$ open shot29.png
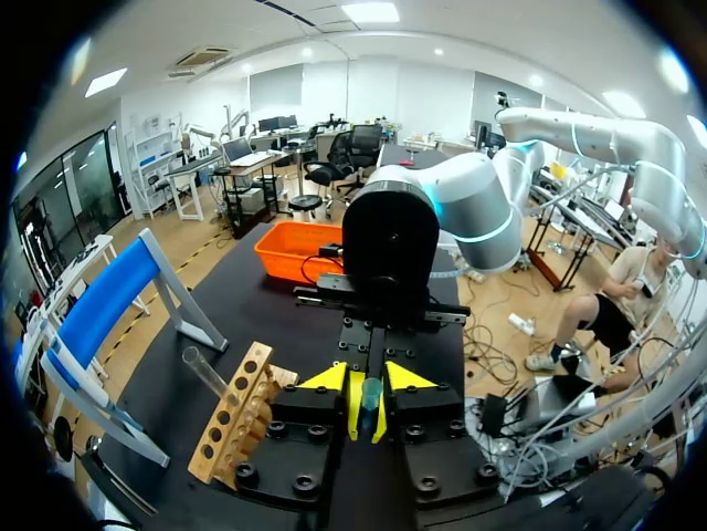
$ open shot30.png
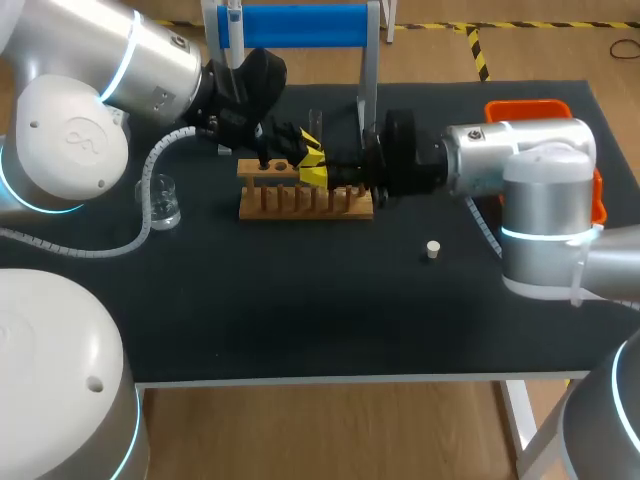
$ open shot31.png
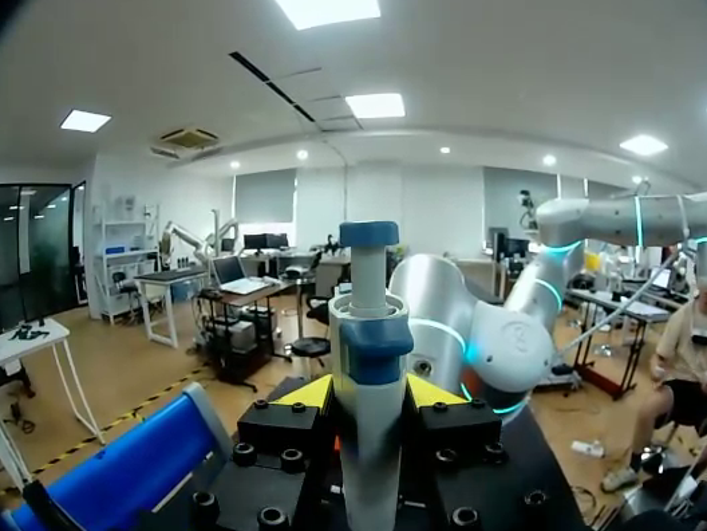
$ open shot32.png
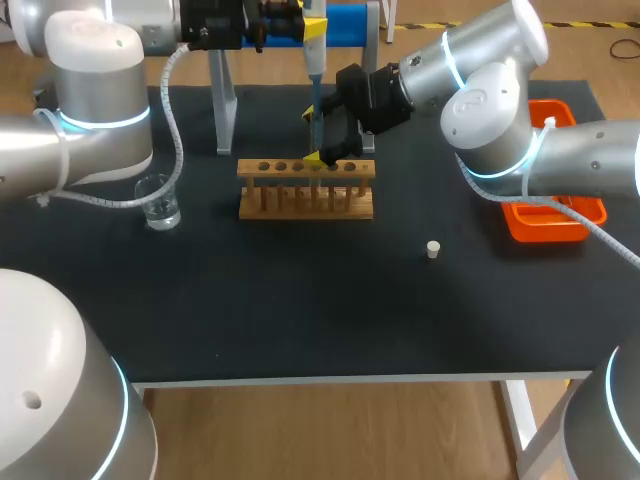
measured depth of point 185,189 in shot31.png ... 480.8 cm
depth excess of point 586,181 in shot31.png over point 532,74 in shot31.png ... 259.1 cm
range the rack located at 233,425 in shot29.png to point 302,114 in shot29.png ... 596.5 cm
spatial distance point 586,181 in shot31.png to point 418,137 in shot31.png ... 399.4 cm
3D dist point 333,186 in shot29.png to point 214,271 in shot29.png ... 289.9 cm
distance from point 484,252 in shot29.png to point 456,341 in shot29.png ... 23.8 cm
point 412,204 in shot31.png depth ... 514.9 cm
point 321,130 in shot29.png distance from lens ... 360.0 cm
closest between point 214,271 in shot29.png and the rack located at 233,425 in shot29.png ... The rack located at 233,425 in shot29.png
